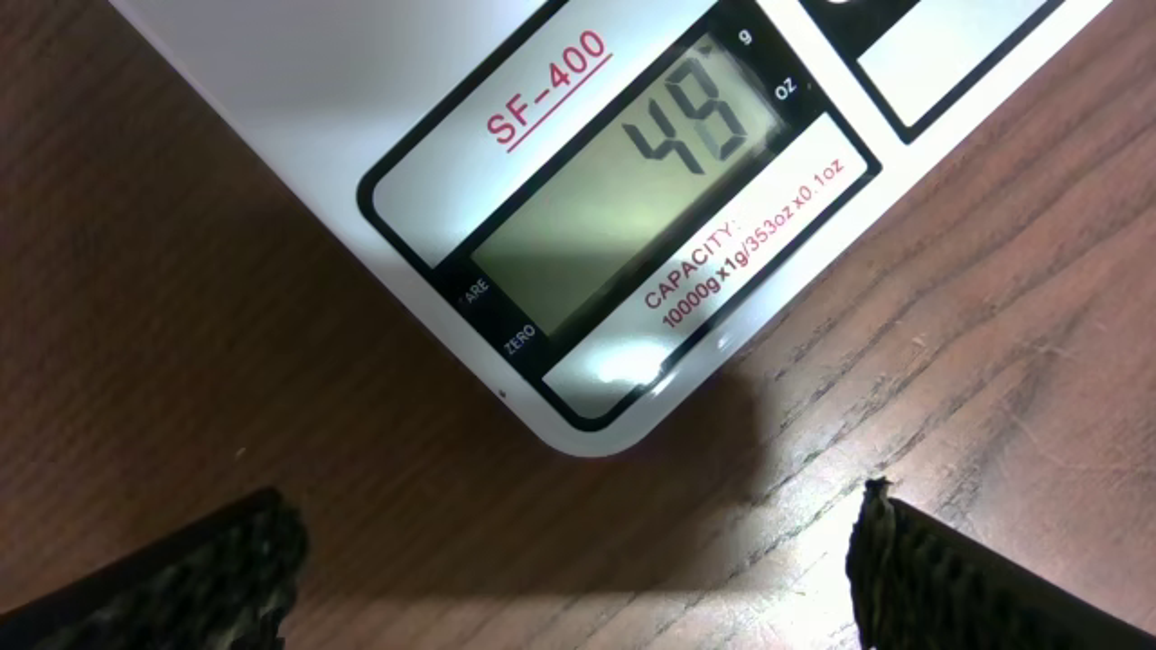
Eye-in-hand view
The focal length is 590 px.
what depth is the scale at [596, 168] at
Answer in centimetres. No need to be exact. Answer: 9 centimetres
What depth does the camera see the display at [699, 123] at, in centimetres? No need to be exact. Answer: 9 centimetres
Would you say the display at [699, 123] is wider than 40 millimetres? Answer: No
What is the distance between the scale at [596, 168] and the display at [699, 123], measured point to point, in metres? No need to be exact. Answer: 0.02 metres
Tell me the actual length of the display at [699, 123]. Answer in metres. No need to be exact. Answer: 0.05 metres
